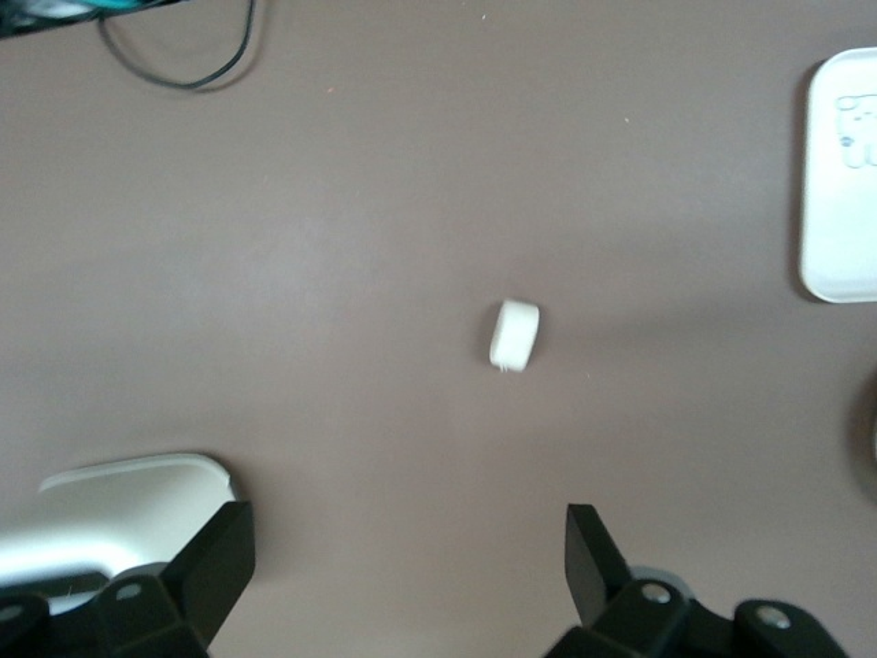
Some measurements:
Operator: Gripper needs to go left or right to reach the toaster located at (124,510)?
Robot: left
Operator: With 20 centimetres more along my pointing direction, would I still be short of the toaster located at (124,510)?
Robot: yes
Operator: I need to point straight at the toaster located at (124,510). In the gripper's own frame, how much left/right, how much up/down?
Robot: left: 25.7 centimetres / down: 10.9 centimetres
